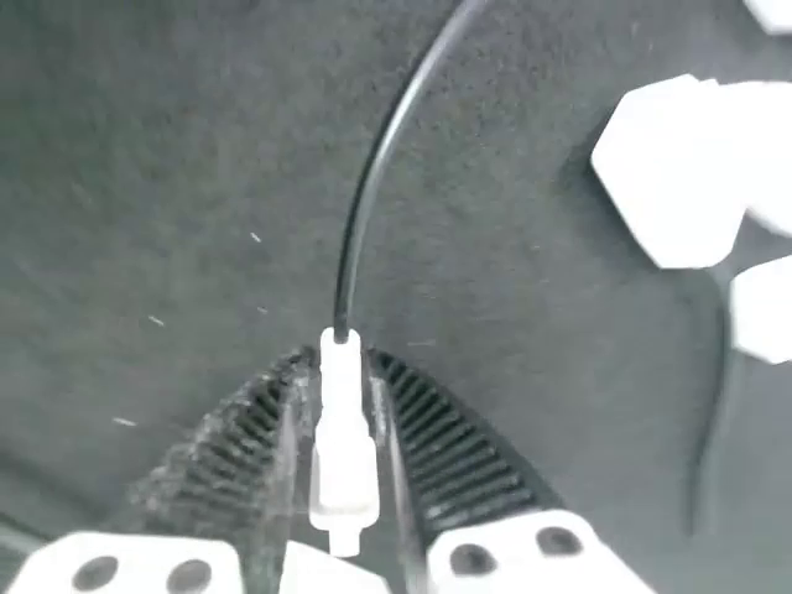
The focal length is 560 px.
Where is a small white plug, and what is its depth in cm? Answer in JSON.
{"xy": [340, 433], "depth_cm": 12.0}
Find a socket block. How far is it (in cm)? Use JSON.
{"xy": [675, 168], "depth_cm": 15.0}
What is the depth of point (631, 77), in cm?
16.4
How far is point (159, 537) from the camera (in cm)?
7.6
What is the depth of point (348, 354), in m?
0.125
